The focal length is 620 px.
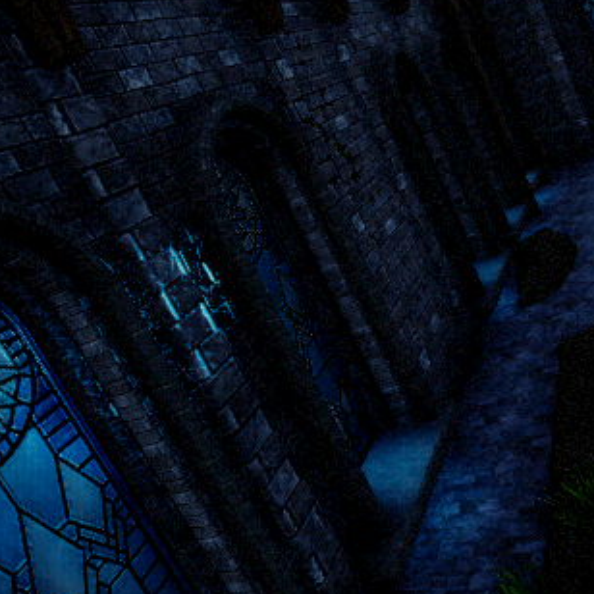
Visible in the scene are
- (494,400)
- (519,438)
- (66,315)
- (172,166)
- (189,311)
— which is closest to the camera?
(66,315)

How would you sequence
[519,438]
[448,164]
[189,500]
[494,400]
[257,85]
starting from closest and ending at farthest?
[189,500]
[257,85]
[519,438]
[494,400]
[448,164]

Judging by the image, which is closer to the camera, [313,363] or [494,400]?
[313,363]

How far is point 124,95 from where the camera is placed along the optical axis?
15.8 feet

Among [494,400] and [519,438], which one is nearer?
[519,438]

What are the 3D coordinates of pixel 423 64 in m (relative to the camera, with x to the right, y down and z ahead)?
(2.42, -4.42, 11.20)

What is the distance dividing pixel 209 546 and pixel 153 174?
2.74 meters

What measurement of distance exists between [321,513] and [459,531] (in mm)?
1771

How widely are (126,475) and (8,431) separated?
34.6 inches

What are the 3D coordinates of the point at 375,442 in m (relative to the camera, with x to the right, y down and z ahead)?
(0.93, 1.64, 7.15)

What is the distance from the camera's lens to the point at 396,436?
709cm

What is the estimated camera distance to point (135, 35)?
16.7 ft

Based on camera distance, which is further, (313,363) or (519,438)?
(519,438)

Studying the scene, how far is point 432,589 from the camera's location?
18.9 feet

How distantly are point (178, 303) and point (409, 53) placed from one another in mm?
7941

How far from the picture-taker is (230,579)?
14.9 ft

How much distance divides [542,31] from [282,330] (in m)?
14.9

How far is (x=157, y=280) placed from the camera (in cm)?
454

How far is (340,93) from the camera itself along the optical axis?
26.1 ft

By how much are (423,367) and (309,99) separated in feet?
11.6

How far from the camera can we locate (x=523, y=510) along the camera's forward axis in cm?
603

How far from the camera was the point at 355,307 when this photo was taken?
22.1ft

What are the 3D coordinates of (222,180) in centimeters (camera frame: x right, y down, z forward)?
(-71, -118, 618)
